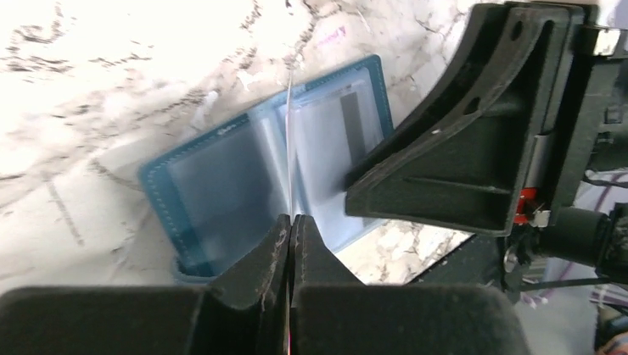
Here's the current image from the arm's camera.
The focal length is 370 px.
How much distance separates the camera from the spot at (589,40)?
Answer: The depth is 13.1 cm.
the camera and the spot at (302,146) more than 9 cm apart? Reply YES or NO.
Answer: YES
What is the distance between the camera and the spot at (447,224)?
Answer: Approximately 18.4 cm.
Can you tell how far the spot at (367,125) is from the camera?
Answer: I'd estimate 22.0 cm.
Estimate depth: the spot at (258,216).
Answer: 18.2 cm, roughly.
